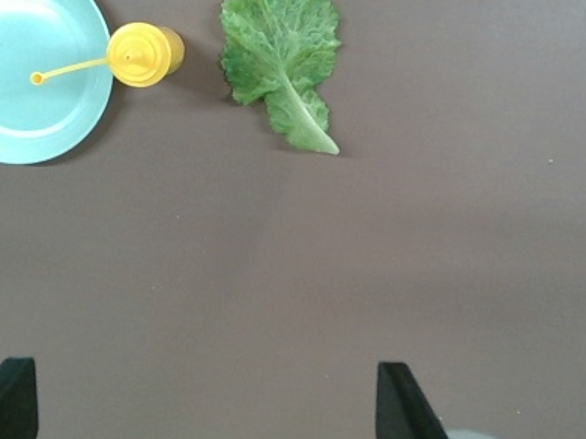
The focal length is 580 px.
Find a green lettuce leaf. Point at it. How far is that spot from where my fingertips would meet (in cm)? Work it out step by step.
Where the fingertips would meet: at (211, 375), depth ≈ 16.4 cm
Green lettuce leaf: at (281, 47), depth ≈ 54.5 cm
Ahead = object depth - fingertip depth = 54.5 - 16.4 = 38.1 cm
Right of the fingertips ≈ 4.0 cm
Down from the fingertips ≈ -16.8 cm
Total distance = √(ahead² + right² + down²) = √(38.1² + 4.0² + (-16.8)²) = 41.8 cm
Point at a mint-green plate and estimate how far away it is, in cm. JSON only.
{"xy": [3, 17], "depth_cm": 55.9}
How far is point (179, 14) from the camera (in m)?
0.56
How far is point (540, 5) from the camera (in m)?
0.55
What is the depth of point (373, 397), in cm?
63.2
